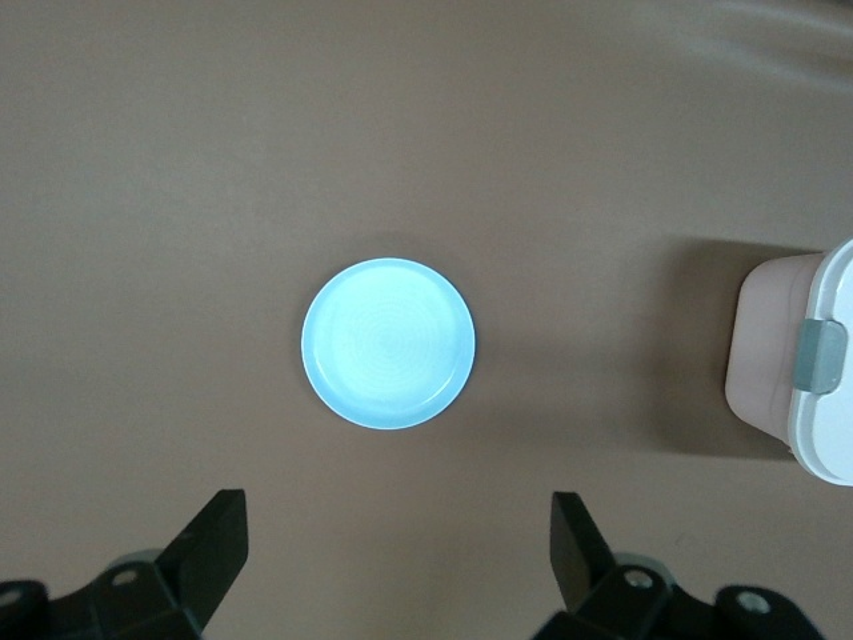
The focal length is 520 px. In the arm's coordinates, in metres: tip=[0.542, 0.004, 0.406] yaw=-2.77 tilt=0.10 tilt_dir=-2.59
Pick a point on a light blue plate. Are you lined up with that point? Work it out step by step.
Light blue plate: at (389, 327)
Spot straight below the gripper: (384, 357)
Error right in the image: about 0.006 m
Error up in the image: about 0.033 m
Image right, in the arm's axes = (cos(yaw), sin(yaw)) = (cos(-2.77), sin(-2.77)) = (-0.932, -0.363)
Image up, in the arm's axes = (-sin(yaw), cos(yaw)) = (0.363, -0.932)
Move = error right * image right + error up * image up = 0.006 * (-0.932, -0.363) + 0.033 * (0.363, -0.932) = (0.006, -0.033) m
New position = tip + move = (0.542, 0.004) + (0.006, -0.033) = (0.548, -0.029) m
Distance to move = sqrt(0.006^2 + (-0.033)^2) = 0.034 m
Lined up (within 0.02 m)? 0.034 >= 0.02, so no
